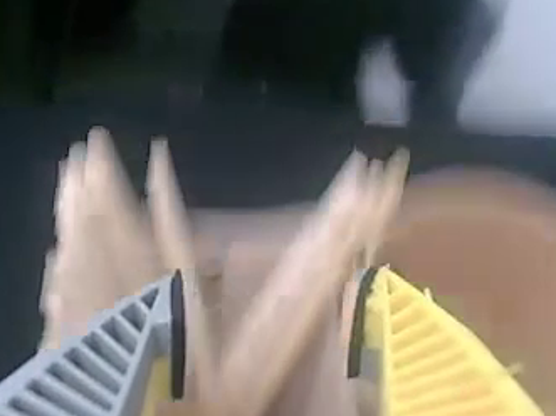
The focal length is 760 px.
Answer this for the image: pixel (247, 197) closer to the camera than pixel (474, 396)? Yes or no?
no
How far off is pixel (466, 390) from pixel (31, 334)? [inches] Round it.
about 12 inches
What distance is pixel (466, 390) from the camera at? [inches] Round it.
about 4 inches
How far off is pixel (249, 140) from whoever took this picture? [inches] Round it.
about 19 inches
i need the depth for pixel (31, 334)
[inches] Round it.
about 14 inches
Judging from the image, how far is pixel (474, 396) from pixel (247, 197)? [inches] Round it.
about 14 inches
